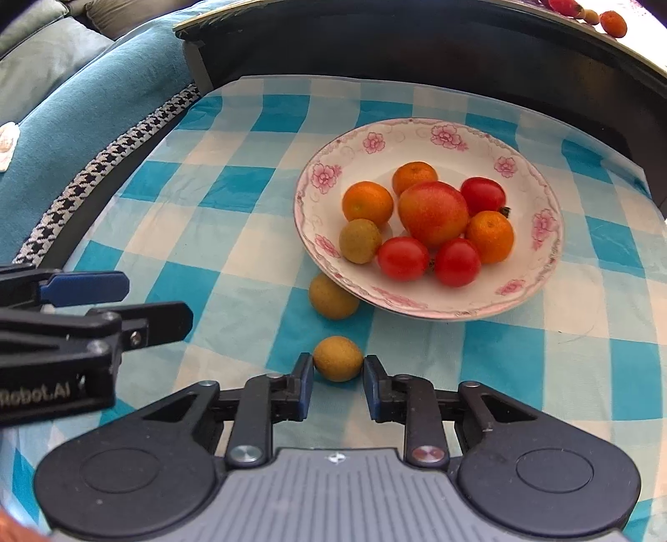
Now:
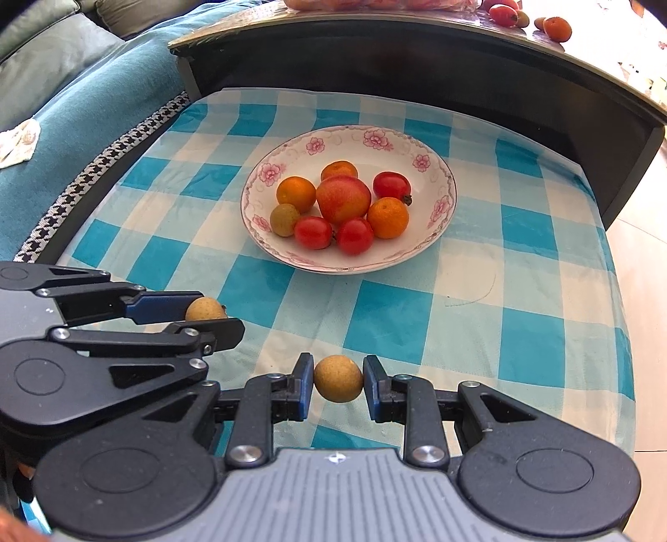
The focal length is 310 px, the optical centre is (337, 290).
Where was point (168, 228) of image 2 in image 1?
[186, 252]
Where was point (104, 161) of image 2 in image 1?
[99, 167]
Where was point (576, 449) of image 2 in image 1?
on the gripper
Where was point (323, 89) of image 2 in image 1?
[368, 76]
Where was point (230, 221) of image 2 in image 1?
[272, 242]
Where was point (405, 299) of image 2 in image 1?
[518, 339]
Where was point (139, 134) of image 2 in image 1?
[140, 134]
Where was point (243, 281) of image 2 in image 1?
[305, 326]
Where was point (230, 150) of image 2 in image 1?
[257, 150]
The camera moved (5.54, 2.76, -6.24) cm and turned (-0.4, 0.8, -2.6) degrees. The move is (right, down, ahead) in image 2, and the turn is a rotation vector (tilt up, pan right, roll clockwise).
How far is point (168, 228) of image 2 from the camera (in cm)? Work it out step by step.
In image 1: (186, 252)
Lens distortion: too large to triangulate
Estimated depth ~ 28.6 cm
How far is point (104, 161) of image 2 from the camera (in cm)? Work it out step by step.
In image 1: (99, 167)
Lens distortion: too large to triangulate
Estimated depth ~ 29.0 cm
